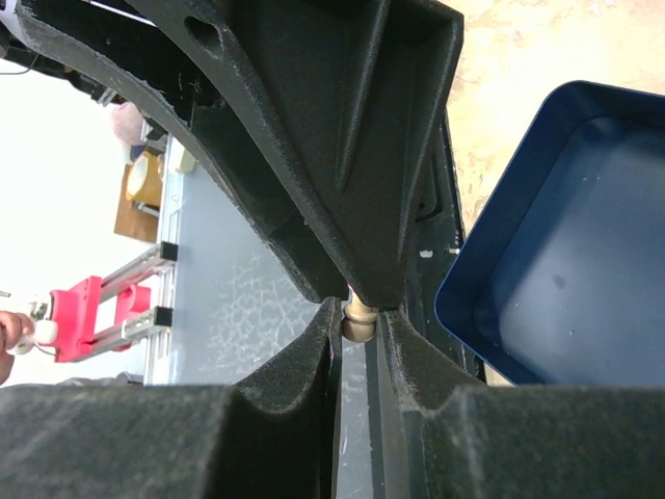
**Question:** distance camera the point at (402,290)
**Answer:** The camera is 12.8 centimetres from the point at (402,290).

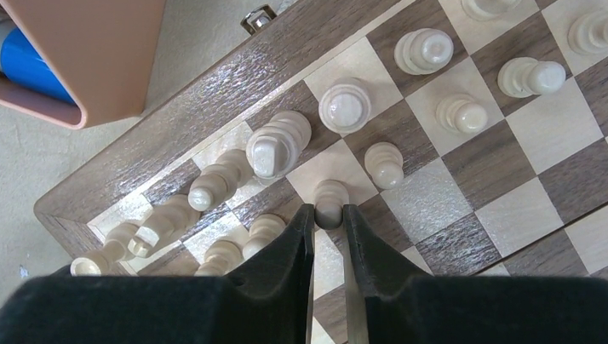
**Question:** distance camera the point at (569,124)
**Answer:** The camera is 14.4 centimetres from the point at (569,124).

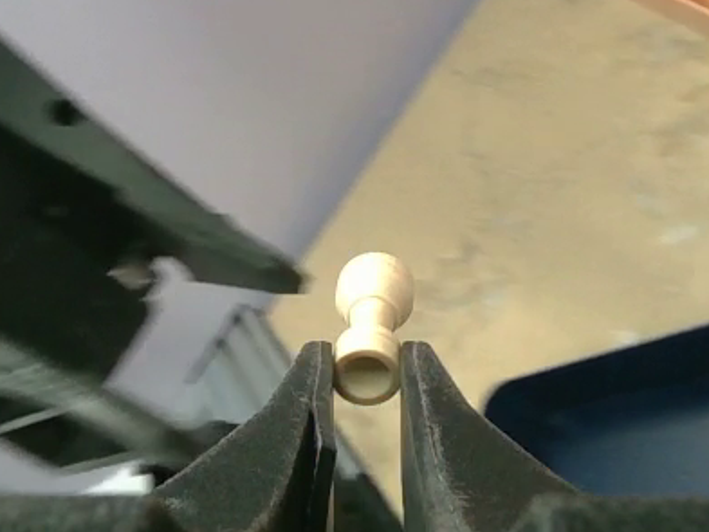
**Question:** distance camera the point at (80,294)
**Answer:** The camera is 24.0 centimetres from the point at (80,294).

